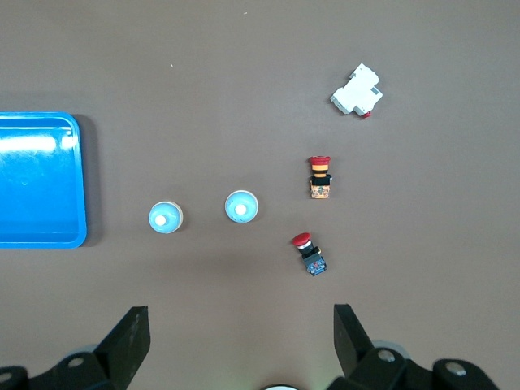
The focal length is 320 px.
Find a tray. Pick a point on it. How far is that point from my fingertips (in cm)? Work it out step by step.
Where the fingertips would meet: at (241, 310), depth ≈ 16.4 cm
Tray: at (42, 195), depth ≈ 63.1 cm
Ahead = object depth - fingertip depth = 63.1 - 16.4 = 46.7 cm
Right of the fingertips ≈ -43.4 cm
Down from the fingertips ≈ -6.2 cm
Total distance = √(ahead² + right² + down²) = √(46.7² + (-43.4)² + (-6.2)²) = 64.1 cm
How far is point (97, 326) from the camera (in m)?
0.67
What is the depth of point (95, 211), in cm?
63.5
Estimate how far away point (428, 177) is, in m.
0.60
